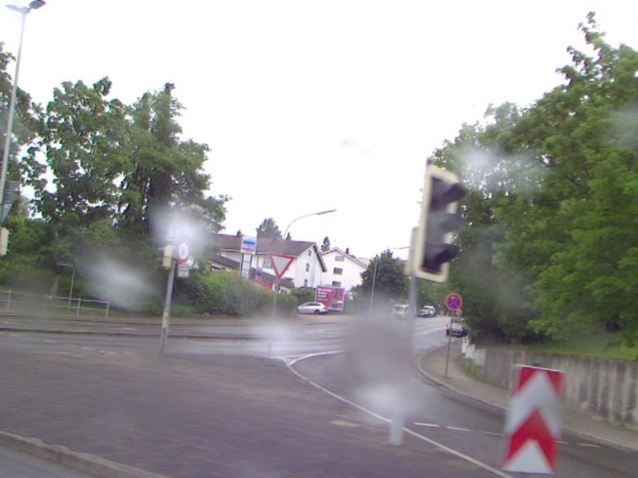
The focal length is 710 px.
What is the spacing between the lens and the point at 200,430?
326 inches

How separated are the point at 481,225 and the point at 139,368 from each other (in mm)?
29582

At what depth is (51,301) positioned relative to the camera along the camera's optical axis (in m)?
41.6

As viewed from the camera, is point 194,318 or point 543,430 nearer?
point 543,430

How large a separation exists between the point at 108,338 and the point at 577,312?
15.7 meters

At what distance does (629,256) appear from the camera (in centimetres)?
1851

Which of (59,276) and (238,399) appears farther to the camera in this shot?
(59,276)

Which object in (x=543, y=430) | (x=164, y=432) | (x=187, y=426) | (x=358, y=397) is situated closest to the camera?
(x=543, y=430)

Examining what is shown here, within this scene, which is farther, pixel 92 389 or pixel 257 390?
pixel 257 390

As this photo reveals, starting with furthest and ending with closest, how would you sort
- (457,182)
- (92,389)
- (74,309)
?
1. (74,309)
2. (92,389)
3. (457,182)

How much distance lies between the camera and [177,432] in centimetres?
795

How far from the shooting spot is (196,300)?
52.7 m

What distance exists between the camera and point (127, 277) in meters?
50.0

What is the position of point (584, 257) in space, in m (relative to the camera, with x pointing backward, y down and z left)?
(-19.31, 0.51, -7.18)

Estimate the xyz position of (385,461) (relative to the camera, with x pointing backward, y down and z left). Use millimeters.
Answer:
(-7719, 2401, -745)

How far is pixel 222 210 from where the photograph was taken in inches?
1934

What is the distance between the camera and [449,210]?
8969 millimetres

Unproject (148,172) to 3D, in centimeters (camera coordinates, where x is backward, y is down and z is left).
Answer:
(-4830, -424, 1152)

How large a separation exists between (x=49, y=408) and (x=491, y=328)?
135 ft

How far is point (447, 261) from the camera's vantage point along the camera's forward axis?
8.92 m

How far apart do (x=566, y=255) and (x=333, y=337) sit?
25882mm

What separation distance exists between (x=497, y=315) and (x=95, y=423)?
3765 centimetres

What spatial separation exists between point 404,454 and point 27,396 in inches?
197
